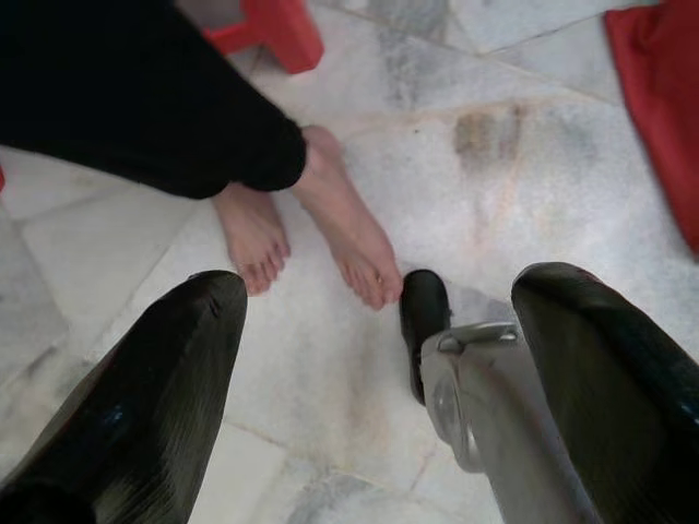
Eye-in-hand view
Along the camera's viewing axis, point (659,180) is 61 centimetres out.
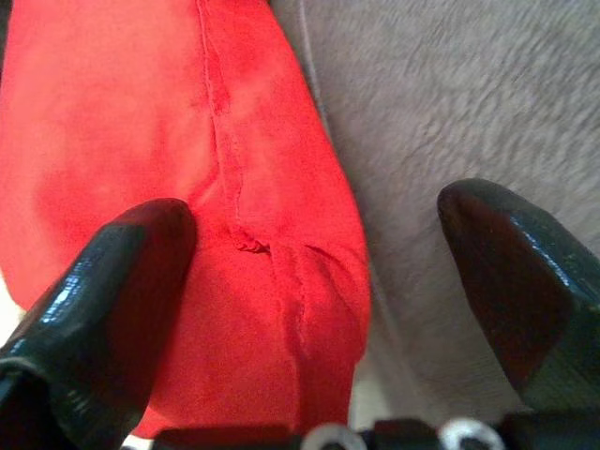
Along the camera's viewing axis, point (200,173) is 11 centimetres out.
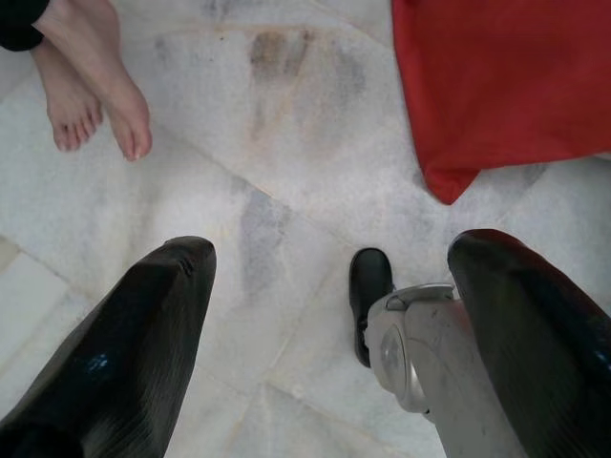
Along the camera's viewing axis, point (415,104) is 61 centimetres out.
